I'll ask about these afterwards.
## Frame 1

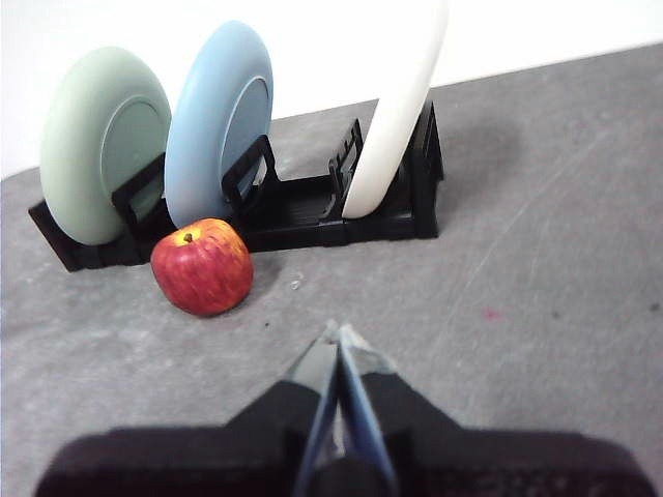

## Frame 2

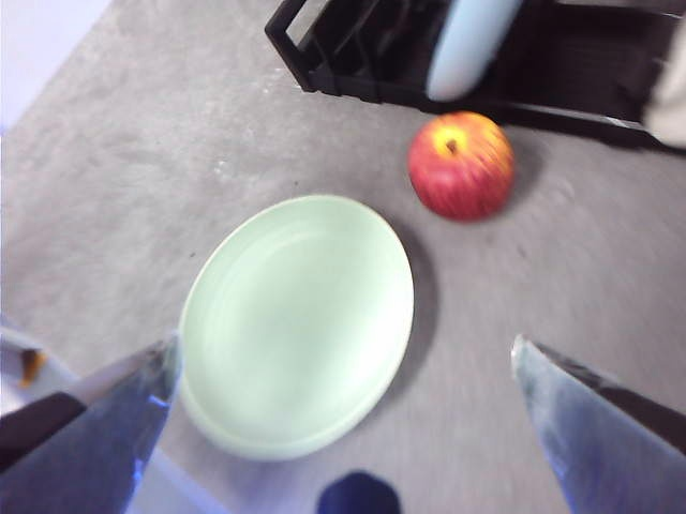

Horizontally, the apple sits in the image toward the right.
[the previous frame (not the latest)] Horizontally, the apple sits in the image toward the left.
